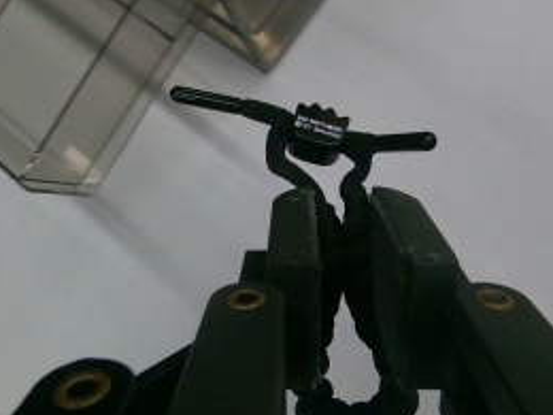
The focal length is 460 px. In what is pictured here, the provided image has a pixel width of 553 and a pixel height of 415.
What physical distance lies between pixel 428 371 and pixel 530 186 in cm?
15.5

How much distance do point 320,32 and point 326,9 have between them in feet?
0.04

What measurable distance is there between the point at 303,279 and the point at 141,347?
182mm

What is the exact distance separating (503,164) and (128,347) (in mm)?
200

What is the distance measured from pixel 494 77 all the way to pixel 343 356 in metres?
0.15

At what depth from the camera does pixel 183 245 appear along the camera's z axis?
0.23m

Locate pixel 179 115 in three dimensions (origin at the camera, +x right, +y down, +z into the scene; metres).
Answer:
(-0.049, -0.047, 0.241)

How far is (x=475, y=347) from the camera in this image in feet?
0.20

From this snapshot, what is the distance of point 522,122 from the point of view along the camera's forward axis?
20.3cm

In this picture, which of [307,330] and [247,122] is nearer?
[307,330]

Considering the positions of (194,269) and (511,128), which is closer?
(511,128)

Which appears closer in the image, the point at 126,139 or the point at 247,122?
the point at 126,139

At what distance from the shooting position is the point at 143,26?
15.0 cm

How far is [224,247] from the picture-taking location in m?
0.23

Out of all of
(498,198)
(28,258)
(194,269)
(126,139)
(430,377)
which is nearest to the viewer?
(430,377)

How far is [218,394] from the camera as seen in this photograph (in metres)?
0.05

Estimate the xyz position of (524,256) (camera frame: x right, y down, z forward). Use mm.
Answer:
(110, 22, 198)

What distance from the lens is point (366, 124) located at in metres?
0.22

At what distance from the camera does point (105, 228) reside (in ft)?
0.80

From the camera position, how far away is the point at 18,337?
0.25 metres

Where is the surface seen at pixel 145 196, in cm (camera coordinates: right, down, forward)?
(-6.6, -0.6, 24.1)

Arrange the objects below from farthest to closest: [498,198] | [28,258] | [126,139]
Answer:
1. [28,258]
2. [498,198]
3. [126,139]
